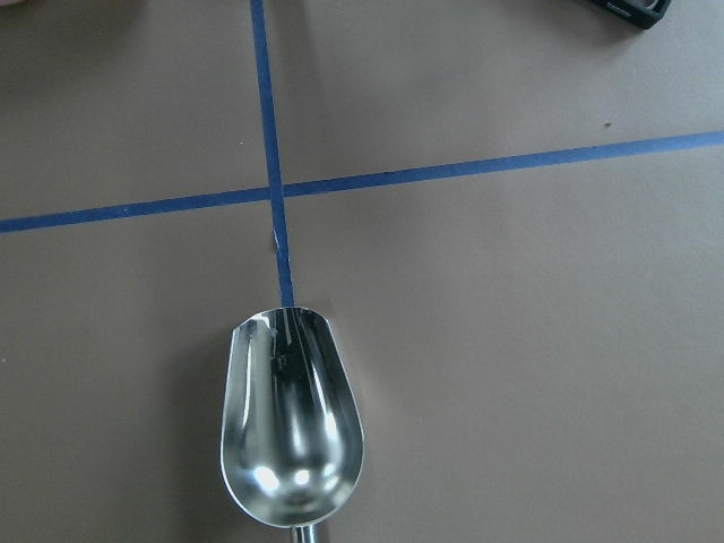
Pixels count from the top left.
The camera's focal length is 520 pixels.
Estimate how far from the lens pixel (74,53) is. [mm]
416
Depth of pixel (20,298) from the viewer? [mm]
405
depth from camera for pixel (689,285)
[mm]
389
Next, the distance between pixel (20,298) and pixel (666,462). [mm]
503
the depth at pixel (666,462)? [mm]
382
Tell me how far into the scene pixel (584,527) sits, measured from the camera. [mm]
381
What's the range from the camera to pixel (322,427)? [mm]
364
